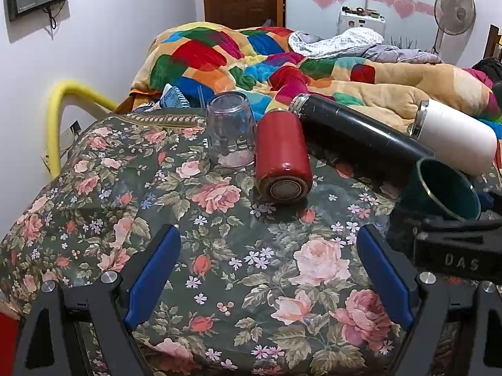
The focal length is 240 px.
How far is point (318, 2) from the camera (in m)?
1.752
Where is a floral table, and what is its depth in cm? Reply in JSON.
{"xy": [229, 262], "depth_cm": 23.0}
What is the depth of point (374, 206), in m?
0.270
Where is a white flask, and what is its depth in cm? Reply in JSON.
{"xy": [456, 136], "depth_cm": 26.8}
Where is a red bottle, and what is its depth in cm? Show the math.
Position in the image: (282, 160)
Edges: (255, 162), (307, 151)
Apparent size = sqrt((307 - 255)^2 + (162 - 151)^2) = 53 px
Actual size ≈ 5.9 cm
Distance = focal length * actual size / apparent size = 240 * 5.9 / 53 = 26.7 cm
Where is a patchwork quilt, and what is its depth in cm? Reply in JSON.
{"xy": [268, 58], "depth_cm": 87.3}
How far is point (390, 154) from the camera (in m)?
0.263
